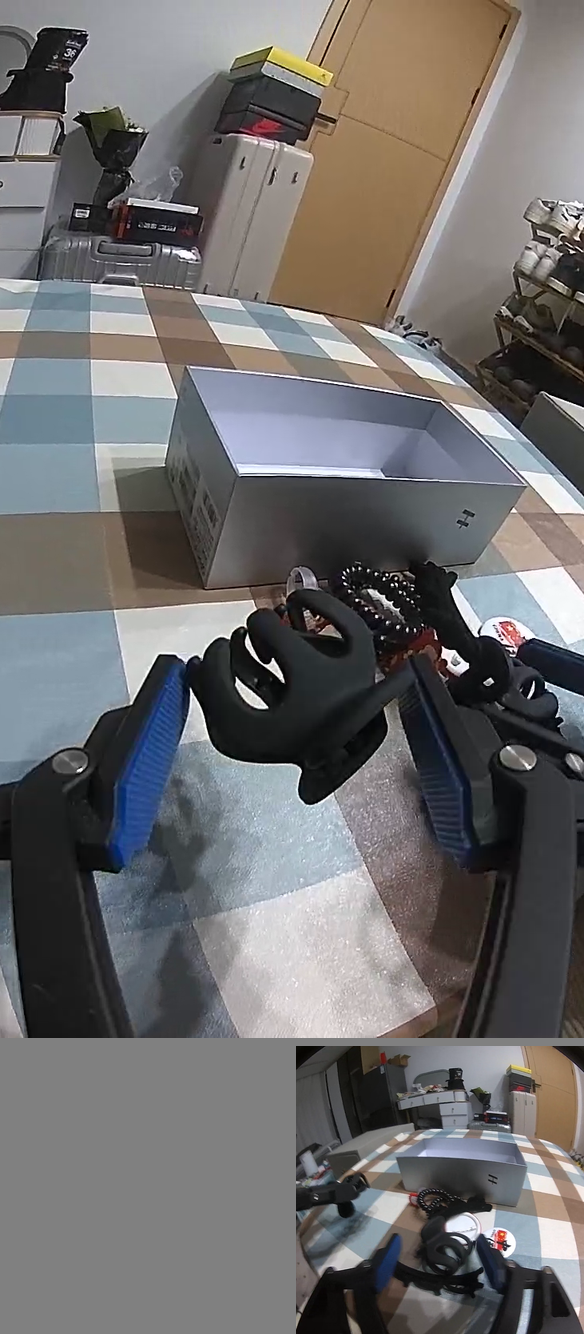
please estimate depth for the red flag located at (499, 1239)
Round it.
Answer:
0.13 metres
please estimate depth for the surface at (429, 1236)
Round it.
Answer:
0.12 metres
please estimate depth for the surface at (366, 1243)
Round it.
Answer:
0.15 metres
please estimate depth for the surface at (497, 1200)
Round it.
Answer:
0.18 metres
please estimate depth for the surface at (444, 1273)
Round it.
Answer:
0.10 metres
